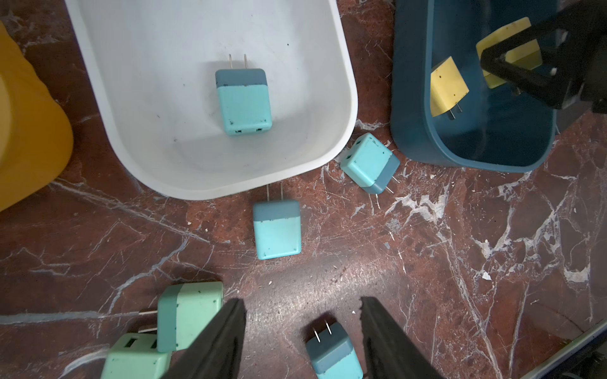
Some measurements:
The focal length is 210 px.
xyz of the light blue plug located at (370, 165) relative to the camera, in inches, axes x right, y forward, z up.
(2.6, 8.2, 0.8)
